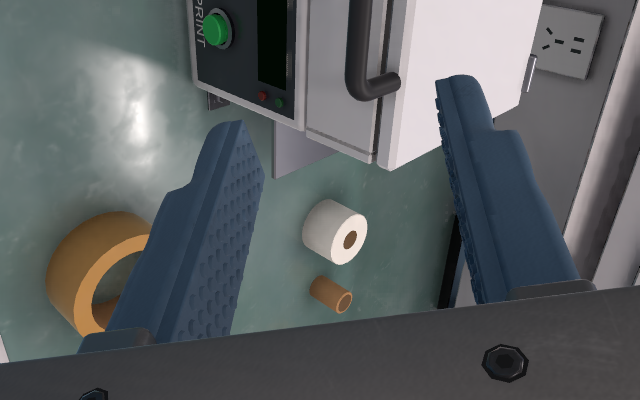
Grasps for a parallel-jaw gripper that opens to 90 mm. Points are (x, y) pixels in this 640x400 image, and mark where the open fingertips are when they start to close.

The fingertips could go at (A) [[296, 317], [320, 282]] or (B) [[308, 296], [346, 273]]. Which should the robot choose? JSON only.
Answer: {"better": "B", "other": "slips"}

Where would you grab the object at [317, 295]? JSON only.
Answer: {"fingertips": [[316, 309], [337, 274]]}

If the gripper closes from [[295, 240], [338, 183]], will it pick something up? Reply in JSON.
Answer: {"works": false, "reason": "slips"}

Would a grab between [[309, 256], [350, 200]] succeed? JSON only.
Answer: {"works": true}

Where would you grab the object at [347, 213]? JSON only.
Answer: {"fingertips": [[314, 261], [348, 198]]}

